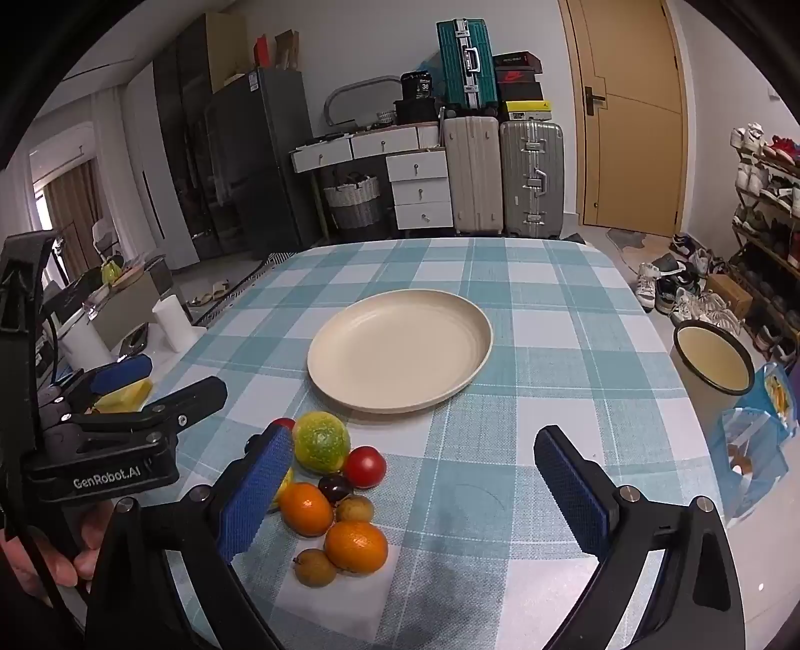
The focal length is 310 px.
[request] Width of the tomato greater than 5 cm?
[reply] no
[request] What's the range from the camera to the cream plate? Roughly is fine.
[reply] 37 cm
